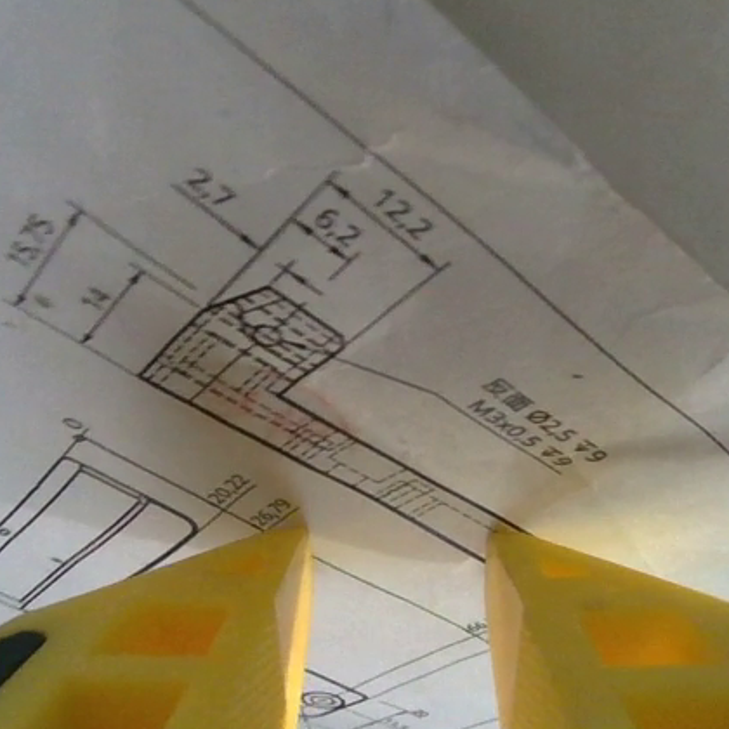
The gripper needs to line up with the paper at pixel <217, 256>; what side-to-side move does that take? left: 0.7in
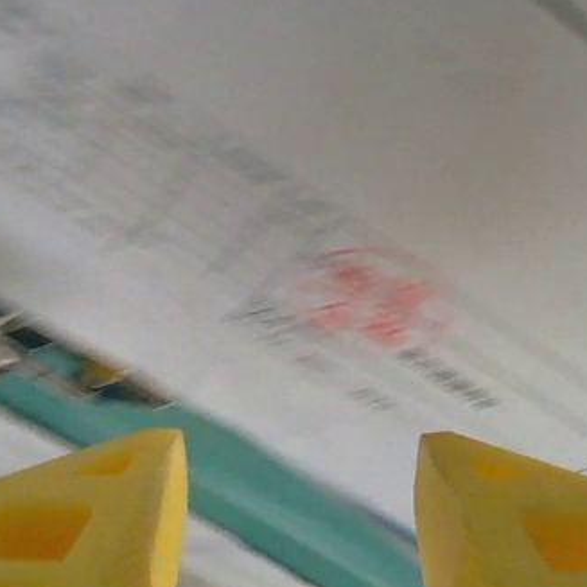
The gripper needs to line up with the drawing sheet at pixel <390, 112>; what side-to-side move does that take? right: 0.5in
